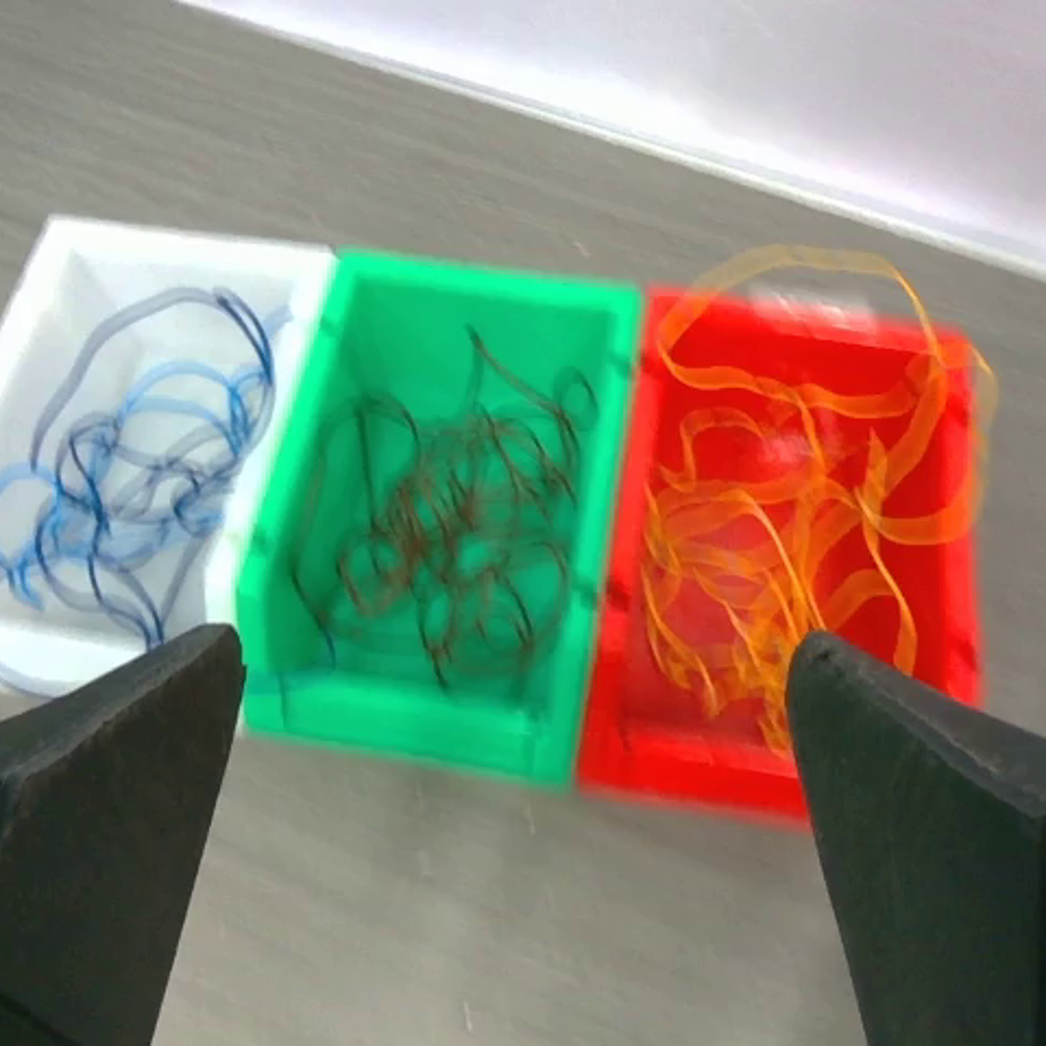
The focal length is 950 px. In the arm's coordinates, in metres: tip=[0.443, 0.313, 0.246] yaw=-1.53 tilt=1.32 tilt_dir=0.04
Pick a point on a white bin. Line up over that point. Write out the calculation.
White bin: at (103, 262)
Spot straight below the gripper: (529, 846)
Gap right in the image ≈ -0.169 m
Gap up in the image ≈ 0.216 m
Image right, in the arm's axes = (cos(yaw), sin(yaw)) = (cos(-1.53), sin(-1.53)) = (0.041, -0.999)
Image up, in the arm's axes = (-sin(yaw), cos(yaw)) = (0.999, 0.041)
Move = gap right · image right + gap up · image up = -0.169 · (0.041, -0.999) + 0.216 · (0.999, 0.041) = (0.209, 0.178) m
Target = tip + move = (0.443, 0.313) + (0.209, 0.178) = (0.652, 0.491) m
Length of the move = √(0.209² + 0.178²) = 0.275 m
Lined up to begin with (within 0.02 m)? 0.275 ≥ 0.02, so no
